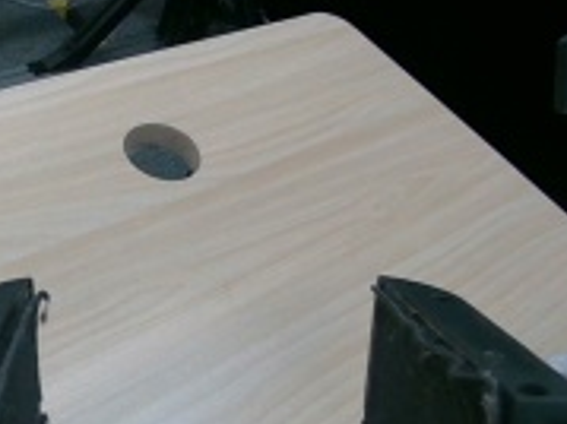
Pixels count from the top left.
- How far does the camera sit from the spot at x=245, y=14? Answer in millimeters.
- around 1444 millimeters
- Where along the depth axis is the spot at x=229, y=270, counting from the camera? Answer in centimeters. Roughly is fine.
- around 38 centimeters
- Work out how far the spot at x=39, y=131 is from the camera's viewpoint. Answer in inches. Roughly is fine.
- around 16 inches
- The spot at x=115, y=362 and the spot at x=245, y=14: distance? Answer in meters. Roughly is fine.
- around 1.22 meters
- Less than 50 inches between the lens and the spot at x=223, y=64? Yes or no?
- yes
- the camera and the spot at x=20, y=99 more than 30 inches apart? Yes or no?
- no
